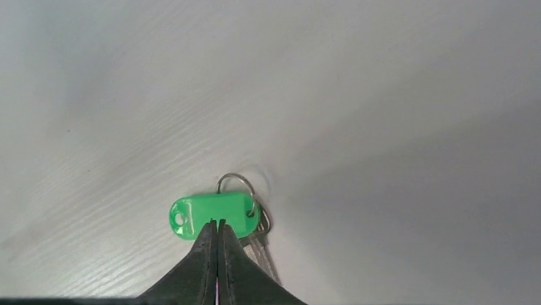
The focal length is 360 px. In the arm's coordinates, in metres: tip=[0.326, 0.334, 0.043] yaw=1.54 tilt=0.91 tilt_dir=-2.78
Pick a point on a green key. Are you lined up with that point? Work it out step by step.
Green key: at (231, 206)
Going straight down, the gripper lands at: (245, 219)
Error right in the image: about -0.003 m
Error up in the image: about 0.008 m
Image right, in the arm's axes = (cos(yaw), sin(yaw)) = (cos(1.54), sin(1.54)) = (0.031, 1.000)
Image up, in the arm's axes = (-sin(yaw), cos(yaw)) = (-1.000, 0.031)
Move = error right * image right + error up * image up = -0.003 * (0.031, 1.000) + 0.008 * (-1.000, 0.031) = (-0.008, -0.003) m
New position = tip + move = (0.326, 0.334) + (-0.008, -0.003) = (0.318, 0.331) m
Length of the move = sqrt((-0.008)^2 + (-0.003)^2) = 0.009 m
Lined up (within 0.02 m)? 0.009 < 0.02, so yes
